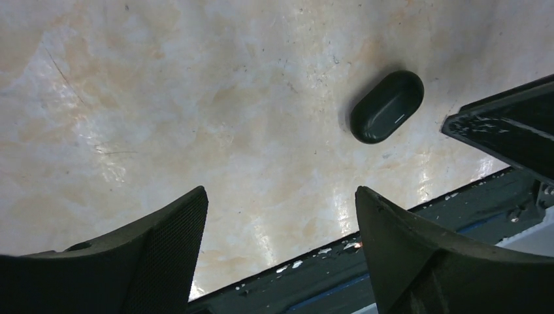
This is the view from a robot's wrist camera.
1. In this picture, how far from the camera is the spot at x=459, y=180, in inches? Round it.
12 in
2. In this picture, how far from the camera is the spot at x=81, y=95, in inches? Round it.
7 in
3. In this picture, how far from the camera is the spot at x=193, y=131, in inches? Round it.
8 in
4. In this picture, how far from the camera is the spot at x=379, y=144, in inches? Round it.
10 in
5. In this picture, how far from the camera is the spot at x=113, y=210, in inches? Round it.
8 in
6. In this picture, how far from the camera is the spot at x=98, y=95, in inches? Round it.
7 in
